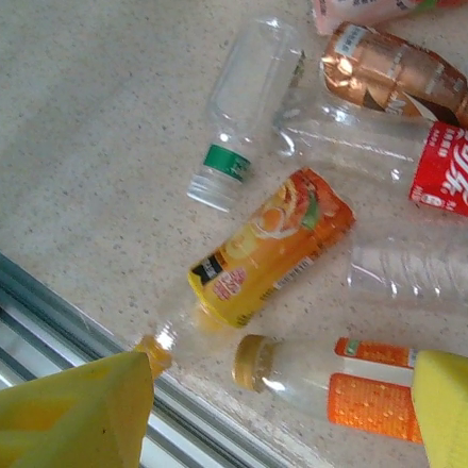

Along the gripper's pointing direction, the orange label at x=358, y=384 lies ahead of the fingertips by 11.9 centimeters.
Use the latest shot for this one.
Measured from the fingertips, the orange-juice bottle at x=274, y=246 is 20.2 centimeters away.
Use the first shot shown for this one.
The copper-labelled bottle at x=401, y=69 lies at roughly 30.4 centimeters from the camera.
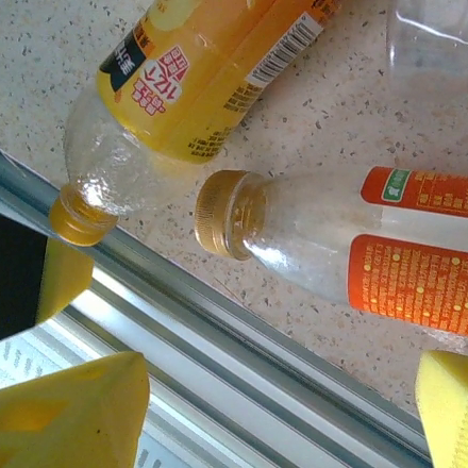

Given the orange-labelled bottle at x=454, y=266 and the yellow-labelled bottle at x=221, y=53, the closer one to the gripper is the orange-labelled bottle.
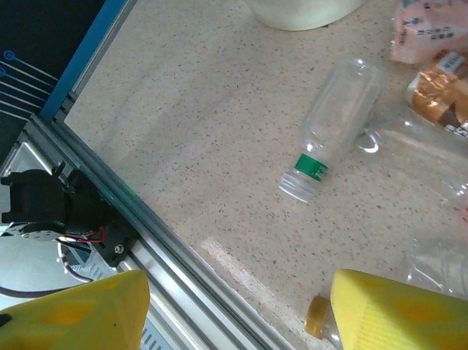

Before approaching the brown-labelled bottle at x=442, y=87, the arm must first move 18.9 centimeters to the right and 3.1 centimeters up.
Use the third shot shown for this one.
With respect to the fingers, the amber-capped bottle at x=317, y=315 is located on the right.
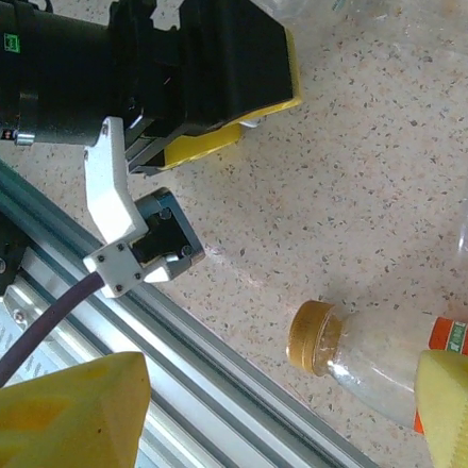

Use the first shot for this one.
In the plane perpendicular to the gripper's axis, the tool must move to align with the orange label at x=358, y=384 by 5.1 centimeters to the right and 13.7 centimeters down.
